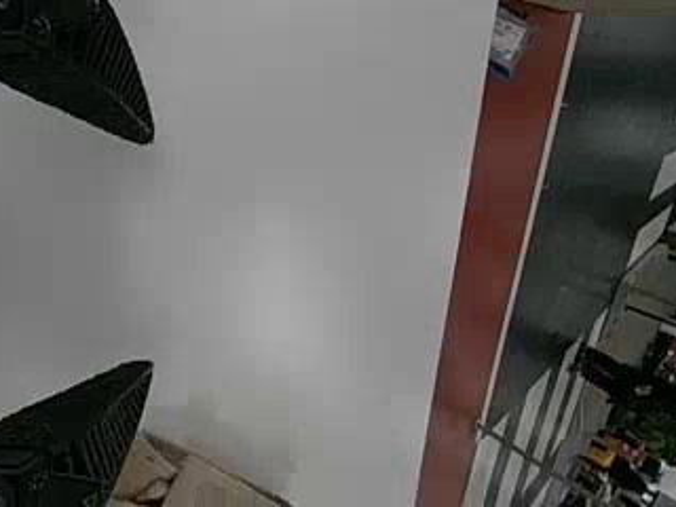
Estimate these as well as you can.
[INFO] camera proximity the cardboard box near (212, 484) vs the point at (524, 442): cardboard box near (212, 484)
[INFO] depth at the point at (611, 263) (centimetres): 520
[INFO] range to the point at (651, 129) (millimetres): 4598
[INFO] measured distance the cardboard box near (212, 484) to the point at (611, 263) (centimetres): 582
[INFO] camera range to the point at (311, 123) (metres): 0.31
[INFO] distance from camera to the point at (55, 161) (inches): 8
